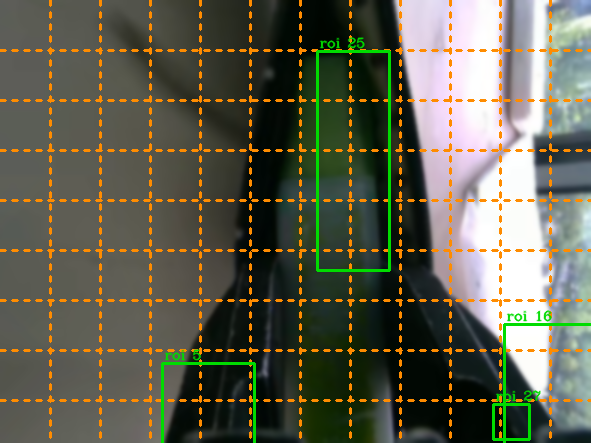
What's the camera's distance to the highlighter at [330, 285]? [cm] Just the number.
8.6
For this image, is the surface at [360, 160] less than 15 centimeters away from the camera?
Yep.
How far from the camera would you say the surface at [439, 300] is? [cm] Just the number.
7.1
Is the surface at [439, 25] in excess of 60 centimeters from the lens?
Nope.
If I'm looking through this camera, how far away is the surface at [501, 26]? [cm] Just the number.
47.7
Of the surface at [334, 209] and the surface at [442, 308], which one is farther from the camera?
surface at [334, 209]
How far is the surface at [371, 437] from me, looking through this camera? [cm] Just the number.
8.1
